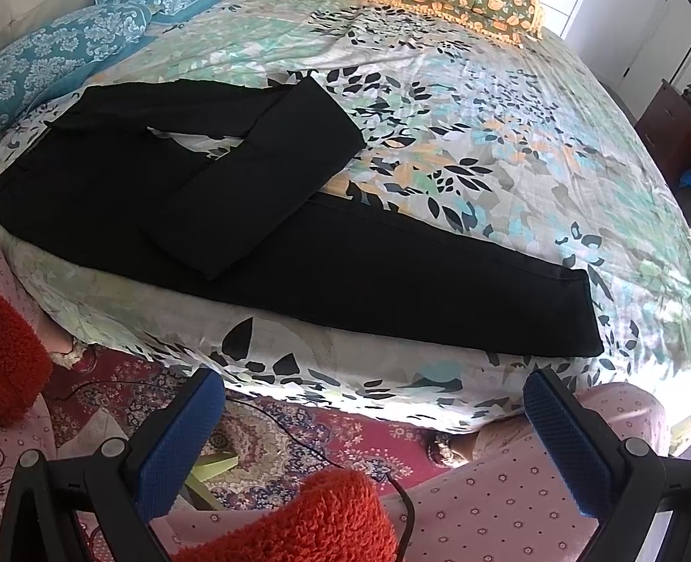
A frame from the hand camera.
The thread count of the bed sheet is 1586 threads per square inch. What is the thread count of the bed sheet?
1586 threads per square inch
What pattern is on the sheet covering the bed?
The sheet has a leafy print with dark leaves and patches of soft colour on a pale background.
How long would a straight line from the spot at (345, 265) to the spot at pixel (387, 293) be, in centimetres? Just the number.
5.5
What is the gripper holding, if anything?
The gripper isn't holding anything.
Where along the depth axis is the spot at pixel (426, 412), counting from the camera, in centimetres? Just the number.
40.0
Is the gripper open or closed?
The gripper is open, with its two jaws spread wide apart.
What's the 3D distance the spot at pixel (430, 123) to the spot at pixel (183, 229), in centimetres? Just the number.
44.3
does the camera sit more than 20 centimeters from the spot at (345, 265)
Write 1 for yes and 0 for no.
1
